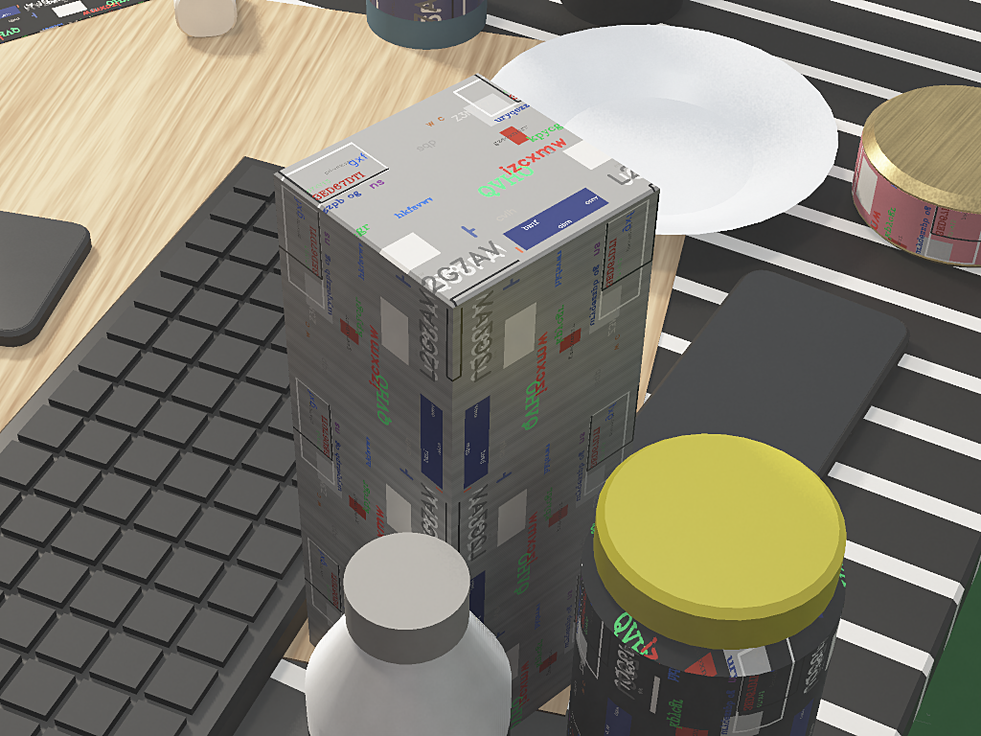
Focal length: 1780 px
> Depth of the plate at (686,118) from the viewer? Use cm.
77.4
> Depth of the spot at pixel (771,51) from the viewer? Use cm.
82.3
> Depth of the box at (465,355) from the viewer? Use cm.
41.7
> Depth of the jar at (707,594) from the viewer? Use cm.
41.7
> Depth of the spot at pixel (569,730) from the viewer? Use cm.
48.9
